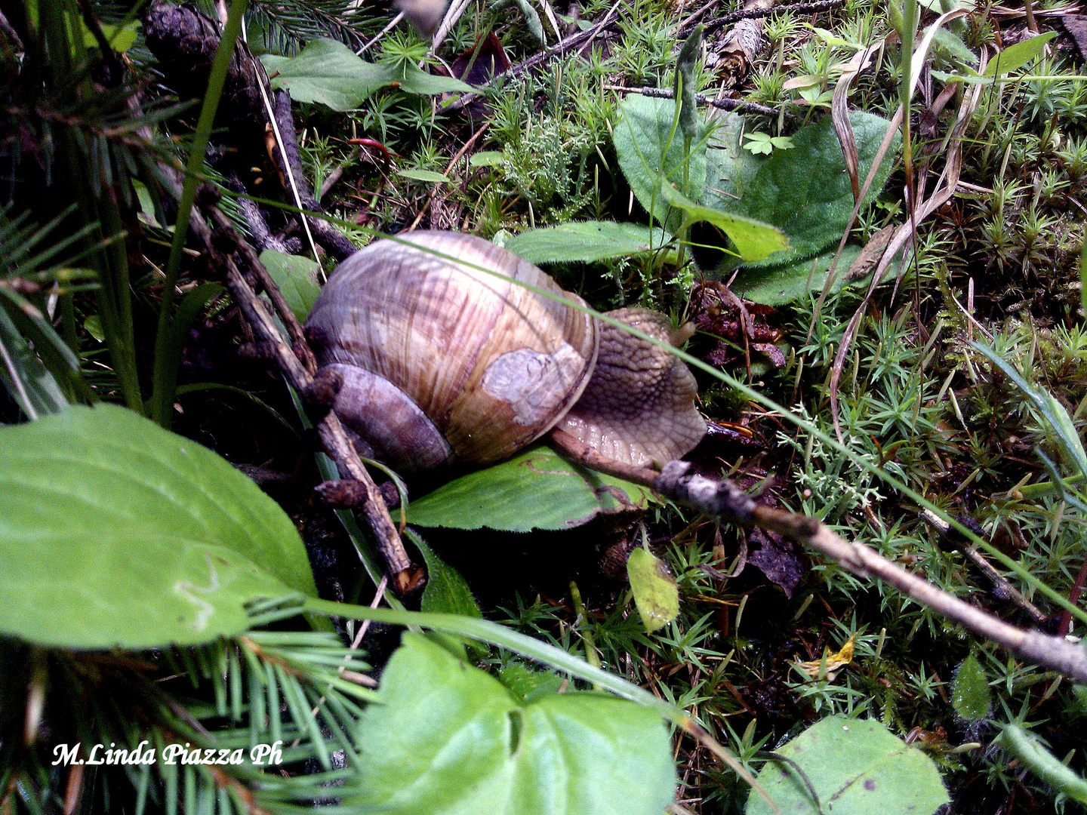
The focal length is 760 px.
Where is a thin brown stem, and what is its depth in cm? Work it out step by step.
Pixel: (328, 419)
Edges: (211, 207), (417, 585)
Size in the image = sqrt((417 - 211)**2 + (585 - 207)**2) = 430 px
Real size ~ 6.0 cm
Distance = focal length * real size / size in the image = 760 * 6.0 / 430 = 10.6 cm
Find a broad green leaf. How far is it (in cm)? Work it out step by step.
Pixel: (525, 496)
Edges: (408, 505), (645, 488)
Size in the image = sqrt((645 - 408)**2 + (505 - 488)**2) = 238 px
Real size ~ 3.6 cm
Distance = focal length * real size / size in the image = 760 * 3.6 / 238 = 11.5 cm
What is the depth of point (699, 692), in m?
0.115
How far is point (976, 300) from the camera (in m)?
0.135
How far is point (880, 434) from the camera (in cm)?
12.4
